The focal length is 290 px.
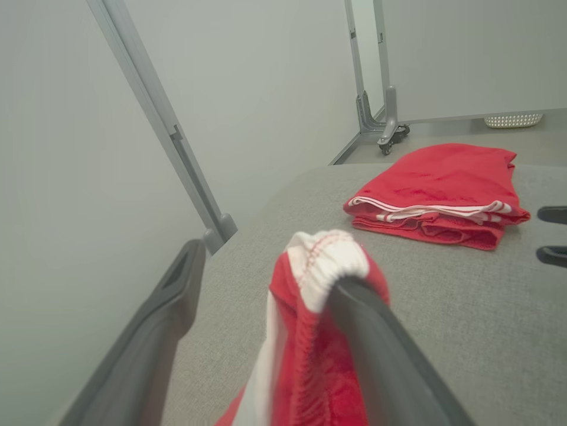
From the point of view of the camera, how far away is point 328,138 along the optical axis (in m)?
1.235

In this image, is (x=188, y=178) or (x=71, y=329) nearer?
(x=71, y=329)

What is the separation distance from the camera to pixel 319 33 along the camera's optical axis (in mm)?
1092

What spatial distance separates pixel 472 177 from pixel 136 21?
647mm

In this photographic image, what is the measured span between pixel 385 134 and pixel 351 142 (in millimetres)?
158

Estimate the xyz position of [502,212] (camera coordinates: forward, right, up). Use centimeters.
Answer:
(29.9, 21.9, 0.0)

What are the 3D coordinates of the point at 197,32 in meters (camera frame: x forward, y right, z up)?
(0.663, -0.202, 0.427)

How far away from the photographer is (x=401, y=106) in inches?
51.67

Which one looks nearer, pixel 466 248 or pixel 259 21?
pixel 466 248

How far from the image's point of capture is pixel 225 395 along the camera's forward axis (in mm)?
240

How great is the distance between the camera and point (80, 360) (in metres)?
0.521

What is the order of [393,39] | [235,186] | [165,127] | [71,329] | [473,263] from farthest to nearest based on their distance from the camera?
[393,39] → [235,186] → [165,127] → [71,329] → [473,263]

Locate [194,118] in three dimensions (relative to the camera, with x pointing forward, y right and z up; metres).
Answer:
(0.684, -0.212, 0.226)

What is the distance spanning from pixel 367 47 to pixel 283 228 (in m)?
1.209

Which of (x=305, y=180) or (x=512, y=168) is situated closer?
(x=512, y=168)

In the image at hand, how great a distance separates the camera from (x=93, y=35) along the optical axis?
487 mm

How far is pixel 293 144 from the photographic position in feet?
3.386

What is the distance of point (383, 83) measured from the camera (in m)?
1.284

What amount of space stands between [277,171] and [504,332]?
31.69 inches

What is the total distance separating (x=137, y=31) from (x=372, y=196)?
1.821ft

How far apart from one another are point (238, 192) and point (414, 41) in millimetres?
925

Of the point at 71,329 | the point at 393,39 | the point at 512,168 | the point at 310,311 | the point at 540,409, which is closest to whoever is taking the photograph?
the point at 310,311

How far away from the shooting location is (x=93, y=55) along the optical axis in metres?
0.490
